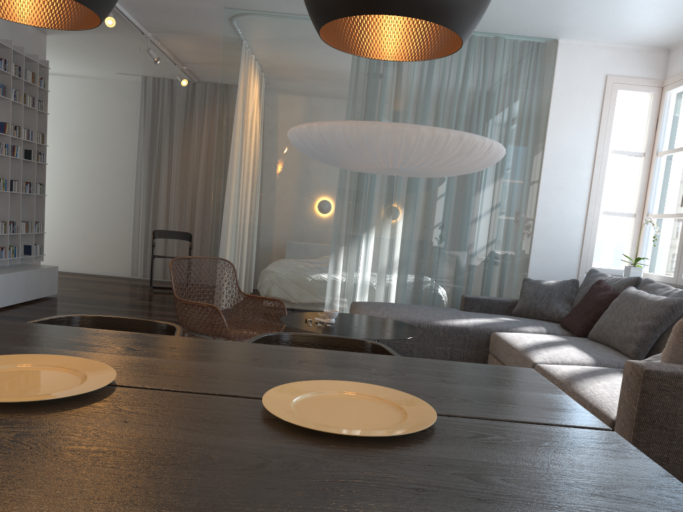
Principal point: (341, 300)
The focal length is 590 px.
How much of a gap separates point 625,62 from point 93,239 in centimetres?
709

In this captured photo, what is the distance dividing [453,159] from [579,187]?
7.13 feet

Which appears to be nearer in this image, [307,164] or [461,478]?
[461,478]

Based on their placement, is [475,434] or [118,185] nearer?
[475,434]

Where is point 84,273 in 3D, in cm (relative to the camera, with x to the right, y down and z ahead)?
(-376, -39, 861)

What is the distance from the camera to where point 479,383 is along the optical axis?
155cm

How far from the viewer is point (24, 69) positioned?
5.63 metres

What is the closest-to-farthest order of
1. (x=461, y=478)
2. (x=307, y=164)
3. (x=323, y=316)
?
(x=461, y=478) < (x=323, y=316) < (x=307, y=164)

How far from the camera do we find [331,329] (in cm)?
328

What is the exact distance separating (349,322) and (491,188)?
2349 millimetres

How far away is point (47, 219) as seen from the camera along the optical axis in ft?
28.0

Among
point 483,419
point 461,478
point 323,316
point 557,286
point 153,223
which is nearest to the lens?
point 461,478

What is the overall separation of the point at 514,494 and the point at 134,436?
62 cm

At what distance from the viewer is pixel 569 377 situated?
9.46 feet

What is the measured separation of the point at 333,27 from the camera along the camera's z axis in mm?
1232

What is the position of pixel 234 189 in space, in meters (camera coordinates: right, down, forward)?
(-0.95, -0.98, 5.21)

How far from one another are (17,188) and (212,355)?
5157 mm

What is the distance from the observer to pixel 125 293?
7.10 m

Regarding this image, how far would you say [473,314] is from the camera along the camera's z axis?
471 cm

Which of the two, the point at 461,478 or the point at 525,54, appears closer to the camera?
the point at 461,478

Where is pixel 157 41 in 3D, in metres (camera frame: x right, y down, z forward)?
(-1.95, -2.74, 6.24)

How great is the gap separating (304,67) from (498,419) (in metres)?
4.49

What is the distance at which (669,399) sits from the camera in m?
2.11
